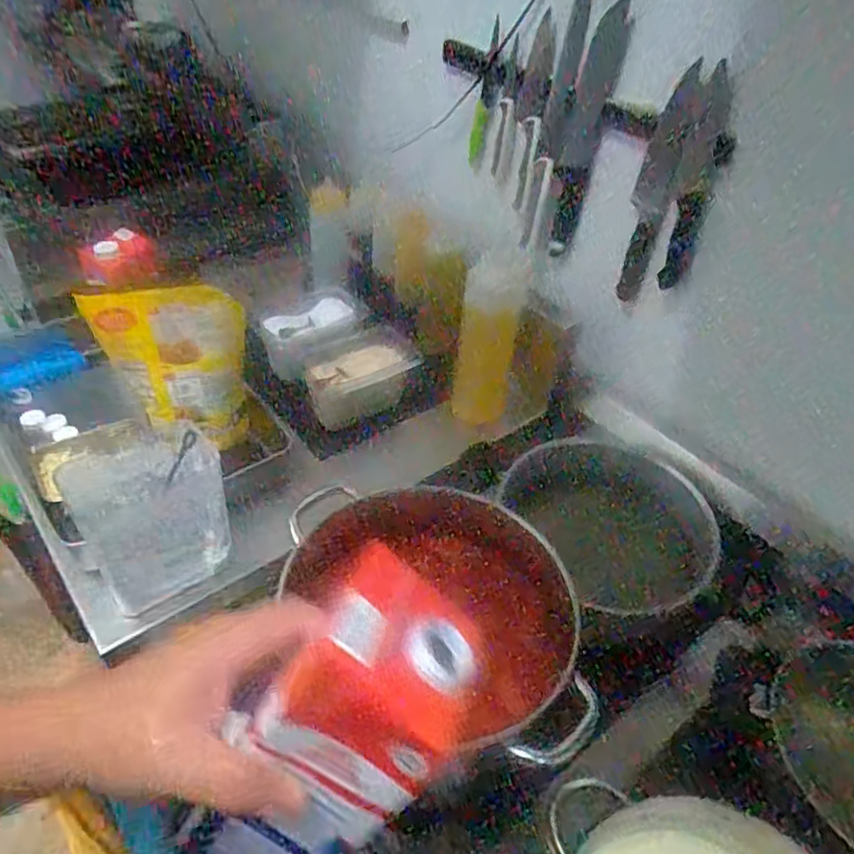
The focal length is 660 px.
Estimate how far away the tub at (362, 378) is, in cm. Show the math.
Opposite edges: (311, 402), (417, 353)
Physical size ≈ 16.4 cm
Size in pixels = √((417 - 311)² + (402 - 353)²) = 117 px
Depth = focal length × physical size / size in pixels = 660 × 16.4 / 117 = 92.5 cm
